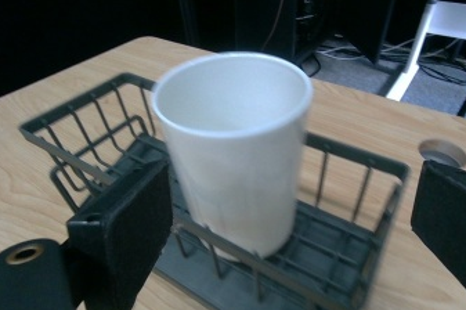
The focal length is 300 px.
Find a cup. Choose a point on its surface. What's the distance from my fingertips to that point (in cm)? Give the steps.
Where the fingertips would meet: at (286, 180), depth ≈ 11.2 cm
Cup: at (233, 97), depth ≈ 17.5 cm
Forward = object depth - fingertip depth = 17.5 - 11.2 = 6.3 cm
Right of the fingertips ≈ -2.6 cm
Down from the fingertips ≈ -4.5 cm
Total distance = sqrt(forward^2 + right^2 + down^2) = sqrt(6.3^2 + (-2.6)^2 + (-4.5)^2) = 8.2 cm
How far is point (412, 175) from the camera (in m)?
0.302
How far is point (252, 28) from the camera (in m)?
1.470
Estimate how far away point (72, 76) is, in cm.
46.7
